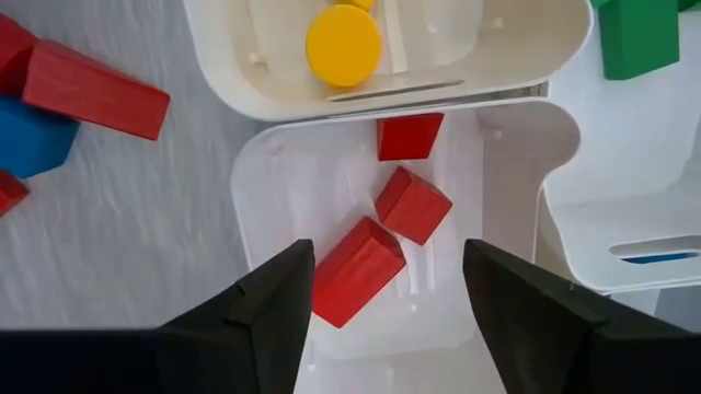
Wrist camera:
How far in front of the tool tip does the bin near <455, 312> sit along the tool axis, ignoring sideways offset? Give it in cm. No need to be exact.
11
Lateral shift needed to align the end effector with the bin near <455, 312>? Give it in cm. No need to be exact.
7 to the right
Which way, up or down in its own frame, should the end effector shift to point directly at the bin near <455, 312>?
down
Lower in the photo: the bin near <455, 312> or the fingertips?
the bin near <455, 312>
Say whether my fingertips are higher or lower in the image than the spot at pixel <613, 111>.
lower
